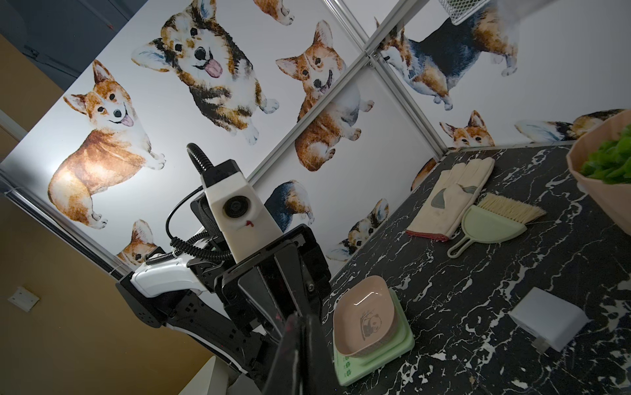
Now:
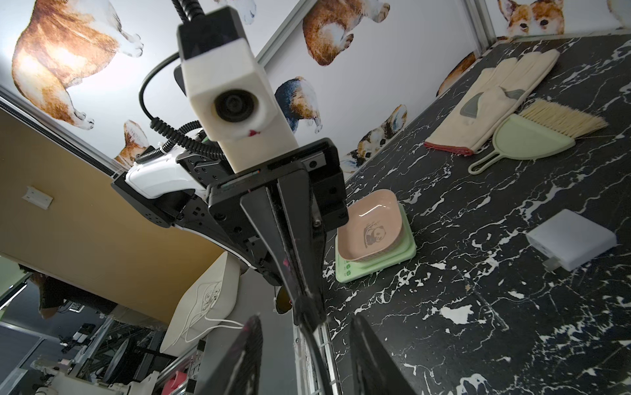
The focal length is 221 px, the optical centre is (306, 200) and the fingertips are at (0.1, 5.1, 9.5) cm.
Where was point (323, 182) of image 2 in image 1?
[308, 254]
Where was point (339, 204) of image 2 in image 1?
[323, 274]
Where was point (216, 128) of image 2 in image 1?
[224, 223]
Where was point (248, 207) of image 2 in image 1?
[245, 284]
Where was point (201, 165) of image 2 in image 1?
[208, 270]
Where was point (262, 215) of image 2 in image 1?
[256, 287]
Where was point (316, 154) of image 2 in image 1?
[297, 236]
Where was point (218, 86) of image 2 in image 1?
[225, 196]
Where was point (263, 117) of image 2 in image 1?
[254, 210]
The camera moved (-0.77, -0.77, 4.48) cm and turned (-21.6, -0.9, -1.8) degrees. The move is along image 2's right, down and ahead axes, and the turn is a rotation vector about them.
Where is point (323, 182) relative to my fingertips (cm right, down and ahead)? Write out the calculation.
Match in image 1: (308, 254)
Lens distortion: small, but non-square pixels can throw off triangulation
Depth by eye ≈ 16.2 cm
Right of the camera = (x - centre x) × depth / focal length = (323 - 306) × 16.2 / 221 = 1.2 cm
Down from the camera = (y - centre y) × depth / focal length = (182 - 200) × 16.2 / 221 = -1.3 cm
From the fingertips = (right, down, depth) - fingertips = (1.2, -1.3, 16.2) - (0.1, 5.1, 9.5) = (1.1, -6.4, 6.7) cm
Between the fingers? no
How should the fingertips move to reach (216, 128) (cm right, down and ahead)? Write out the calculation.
Match in image 1: (224, 223)
Lens distortion: small, but non-square pixels can throw off triangulation
Depth by eye ≈ 10.2 cm
Right of the camera ≈ -4.1 cm
Down from the camera ≈ -3.1 cm
From the fingertips = (right, down, depth) - fingertips = (-4.1, -3.1, 10.2) - (0.1, 5.1, 9.5) = (-4.2, -8.2, 0.7) cm
Between the fingers? no
